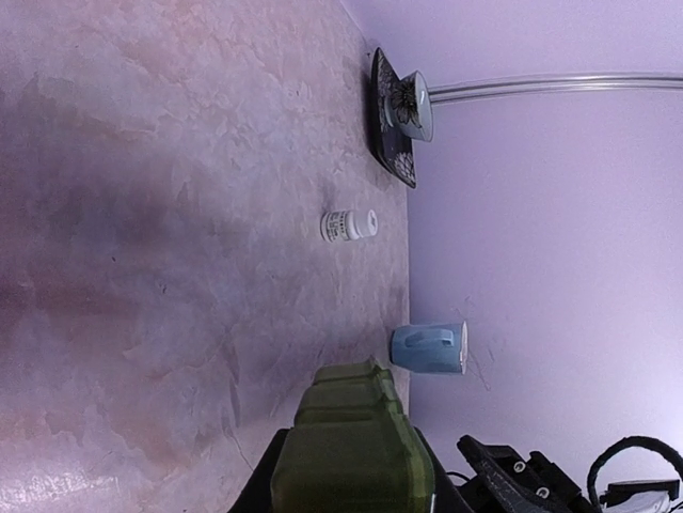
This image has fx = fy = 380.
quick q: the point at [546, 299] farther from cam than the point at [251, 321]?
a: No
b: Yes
b: Yes

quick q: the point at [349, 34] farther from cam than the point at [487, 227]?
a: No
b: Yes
a: No

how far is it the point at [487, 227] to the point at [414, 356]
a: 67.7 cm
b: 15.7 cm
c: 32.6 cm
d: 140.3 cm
c: 32.6 cm

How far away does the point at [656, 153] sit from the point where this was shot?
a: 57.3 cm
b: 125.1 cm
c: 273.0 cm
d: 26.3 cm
a: 57.3 cm

